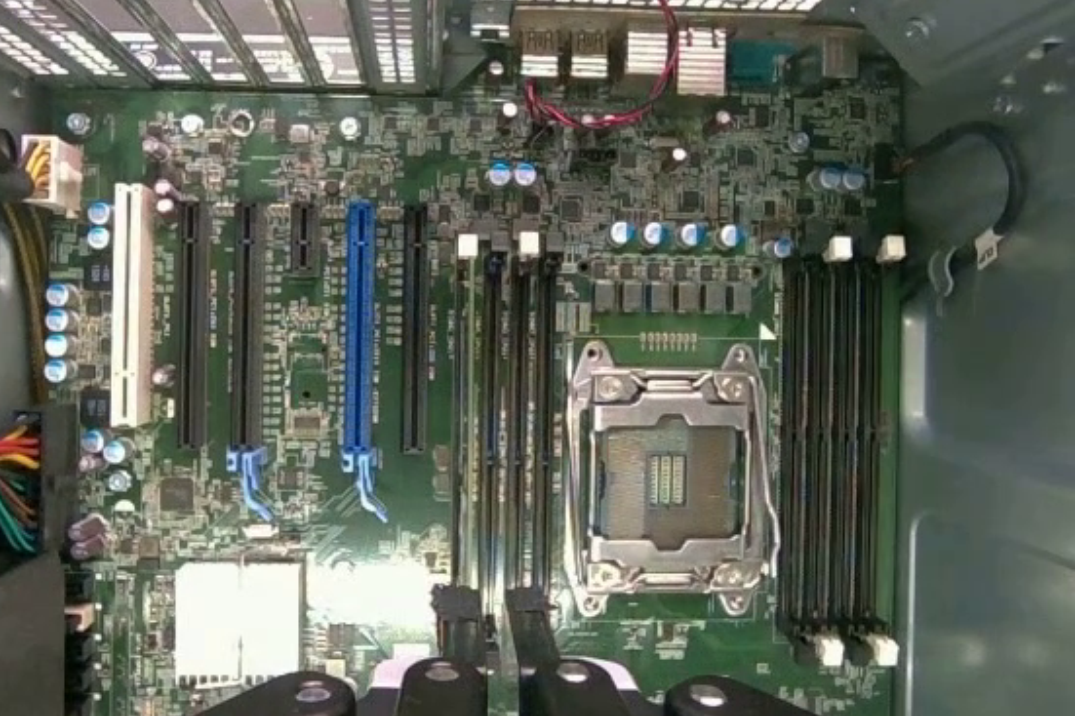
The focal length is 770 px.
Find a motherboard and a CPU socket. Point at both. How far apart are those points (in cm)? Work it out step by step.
Motherboard: at (391, 350), depth ≈ 28.7 cm
CPU socket: at (664, 482), depth ≈ 28.8 cm
Offset across the image ≈ 11.4 cm
Depth offset = 28.8 - 28.7 = 0.1 cm
Total distance = √(offset across the image² + depth offset²) = √(11.4² + 0.1²) = 11.4 cm
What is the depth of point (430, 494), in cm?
28.7
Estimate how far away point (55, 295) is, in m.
0.274
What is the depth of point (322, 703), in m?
0.088
